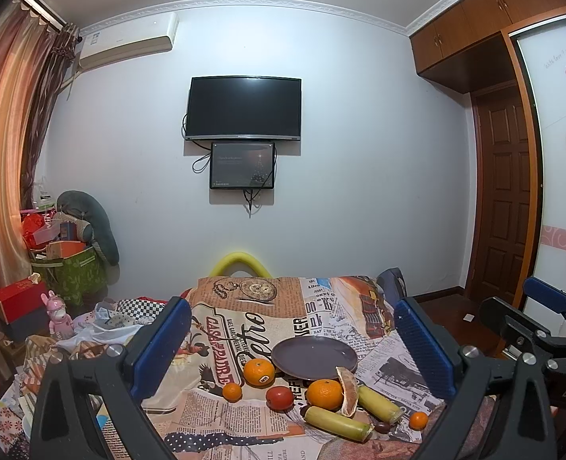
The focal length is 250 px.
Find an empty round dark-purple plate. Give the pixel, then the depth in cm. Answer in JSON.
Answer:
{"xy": [315, 354], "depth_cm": 52.9}

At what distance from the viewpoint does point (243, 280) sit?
86.6 centimetres

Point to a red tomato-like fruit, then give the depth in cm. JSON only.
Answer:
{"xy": [279, 398], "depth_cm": 35.0}

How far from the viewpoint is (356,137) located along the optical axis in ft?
5.233

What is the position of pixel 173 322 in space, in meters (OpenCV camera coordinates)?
(-0.049, 0.041, 0.096)

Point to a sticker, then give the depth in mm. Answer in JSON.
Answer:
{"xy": [264, 379], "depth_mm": 408}

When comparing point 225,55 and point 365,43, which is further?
point 365,43

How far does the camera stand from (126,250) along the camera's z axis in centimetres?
145.7

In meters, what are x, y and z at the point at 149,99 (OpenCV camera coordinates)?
(-0.942, -0.898, 1.337)

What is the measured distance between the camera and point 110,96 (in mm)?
1271

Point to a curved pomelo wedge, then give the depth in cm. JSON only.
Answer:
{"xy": [350, 394], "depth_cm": 34.3}

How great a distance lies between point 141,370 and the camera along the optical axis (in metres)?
0.065

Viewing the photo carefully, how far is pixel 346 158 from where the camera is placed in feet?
5.270

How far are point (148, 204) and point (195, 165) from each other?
0.414 meters

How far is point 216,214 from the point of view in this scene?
1.535 meters

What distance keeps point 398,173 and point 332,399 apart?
5.673ft

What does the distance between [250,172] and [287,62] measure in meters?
0.864

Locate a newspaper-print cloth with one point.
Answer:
(252, 455)

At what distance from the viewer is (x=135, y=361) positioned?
2.57 inches

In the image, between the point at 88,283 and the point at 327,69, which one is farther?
the point at 327,69

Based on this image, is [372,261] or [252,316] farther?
[372,261]

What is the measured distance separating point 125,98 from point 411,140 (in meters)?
2.215
